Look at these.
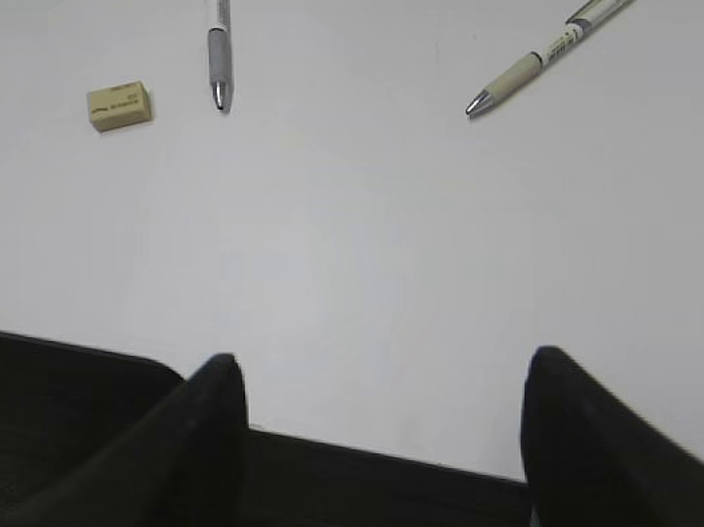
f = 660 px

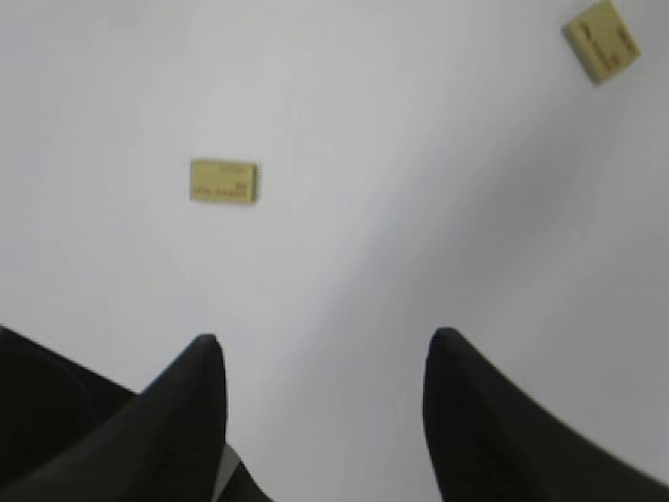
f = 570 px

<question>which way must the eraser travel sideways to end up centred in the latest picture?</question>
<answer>Left.</answer>
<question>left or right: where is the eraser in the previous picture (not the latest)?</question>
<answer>Left.</answer>
